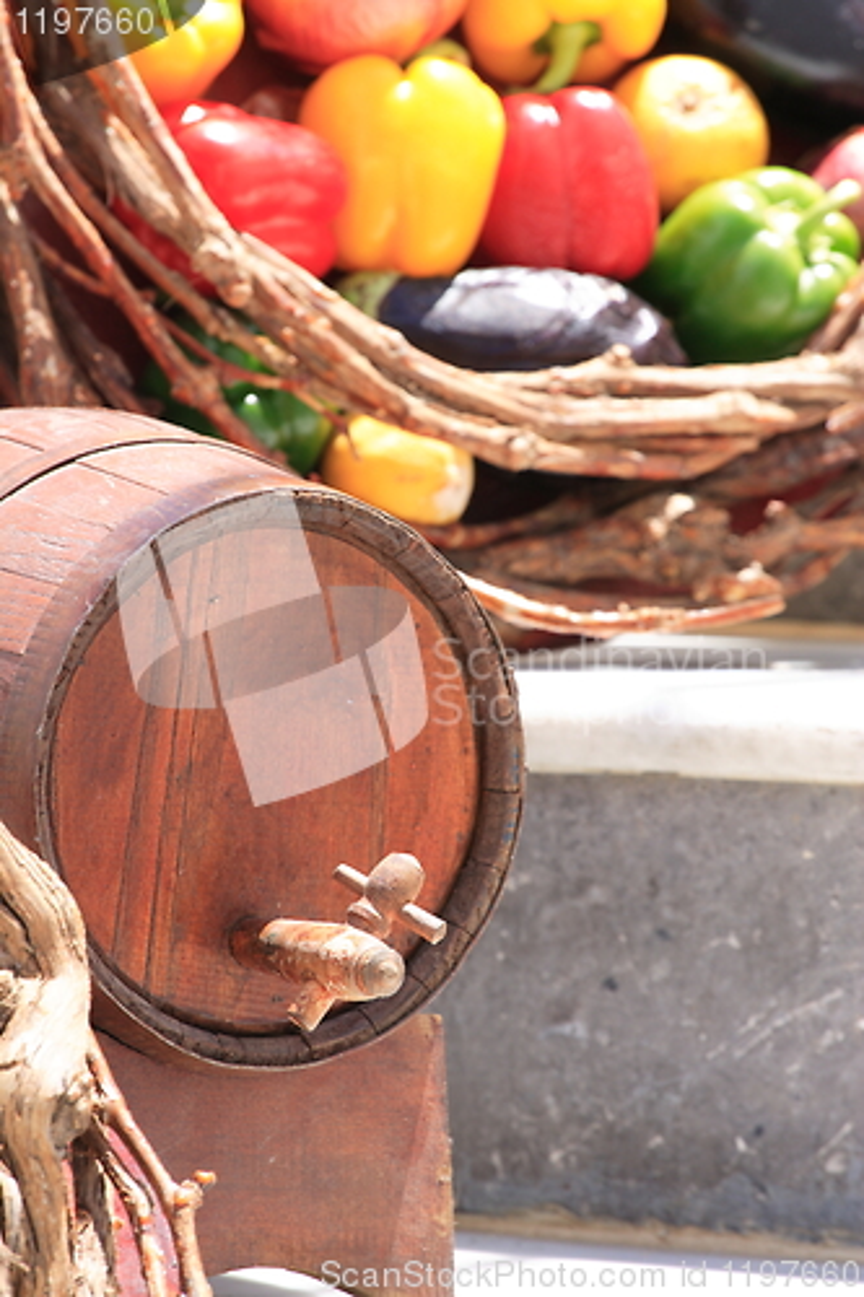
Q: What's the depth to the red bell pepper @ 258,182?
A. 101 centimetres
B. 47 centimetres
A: A
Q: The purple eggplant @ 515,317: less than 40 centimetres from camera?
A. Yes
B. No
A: B
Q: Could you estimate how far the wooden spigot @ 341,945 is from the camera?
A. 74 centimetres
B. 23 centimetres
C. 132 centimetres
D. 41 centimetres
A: A
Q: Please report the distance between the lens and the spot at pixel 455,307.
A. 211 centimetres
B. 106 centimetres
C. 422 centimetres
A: B
